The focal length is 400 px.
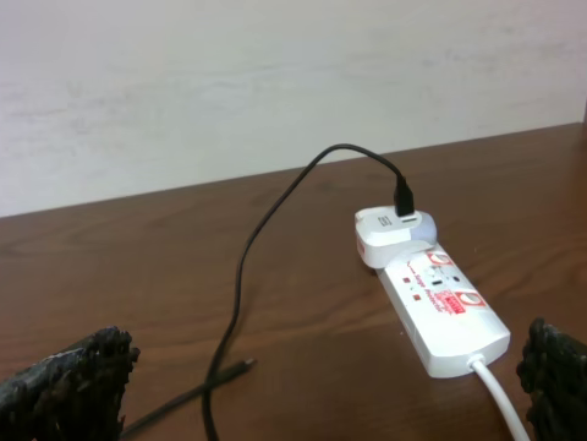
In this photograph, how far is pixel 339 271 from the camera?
0.390 m

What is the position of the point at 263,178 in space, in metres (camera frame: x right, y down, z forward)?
(-0.044, -0.064, 0.606)

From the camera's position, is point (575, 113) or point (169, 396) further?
point (575, 113)

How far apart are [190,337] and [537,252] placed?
32.8 cm

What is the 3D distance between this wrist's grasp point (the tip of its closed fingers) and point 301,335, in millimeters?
240

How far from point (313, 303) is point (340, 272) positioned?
48mm

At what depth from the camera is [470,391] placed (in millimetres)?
257

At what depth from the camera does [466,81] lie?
0.581 m

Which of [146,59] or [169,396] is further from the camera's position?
[146,59]

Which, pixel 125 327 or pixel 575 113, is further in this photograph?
pixel 575 113

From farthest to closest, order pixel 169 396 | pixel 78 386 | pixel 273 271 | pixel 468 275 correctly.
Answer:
pixel 273 271 > pixel 468 275 > pixel 169 396 > pixel 78 386

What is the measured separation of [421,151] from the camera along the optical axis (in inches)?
23.97

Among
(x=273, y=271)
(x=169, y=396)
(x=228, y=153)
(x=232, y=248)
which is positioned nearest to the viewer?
(x=169, y=396)

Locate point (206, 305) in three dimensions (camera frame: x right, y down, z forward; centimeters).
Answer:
(-8.1, 8.0, 37.8)

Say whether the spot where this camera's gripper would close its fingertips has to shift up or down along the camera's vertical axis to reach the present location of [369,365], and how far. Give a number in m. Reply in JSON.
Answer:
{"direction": "down", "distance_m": 0.072}

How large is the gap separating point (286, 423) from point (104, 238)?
14.53 inches

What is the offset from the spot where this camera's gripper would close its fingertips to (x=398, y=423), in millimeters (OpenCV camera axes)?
(61, 95, 154)

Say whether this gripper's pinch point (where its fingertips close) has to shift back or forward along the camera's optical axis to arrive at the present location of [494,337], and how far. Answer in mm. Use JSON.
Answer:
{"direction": "forward", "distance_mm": 161}

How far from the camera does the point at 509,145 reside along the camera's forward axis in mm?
579

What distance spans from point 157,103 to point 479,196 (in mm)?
439

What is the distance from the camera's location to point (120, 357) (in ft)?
0.308

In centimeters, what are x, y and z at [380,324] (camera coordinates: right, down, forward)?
(7.2, 8.5, 32.1)

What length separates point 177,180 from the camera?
60.8cm

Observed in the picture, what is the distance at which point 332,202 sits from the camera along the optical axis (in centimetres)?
51.1

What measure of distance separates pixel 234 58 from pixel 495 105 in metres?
0.406

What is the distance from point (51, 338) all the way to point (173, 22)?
1.269 feet

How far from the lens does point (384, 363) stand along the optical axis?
11.38 inches
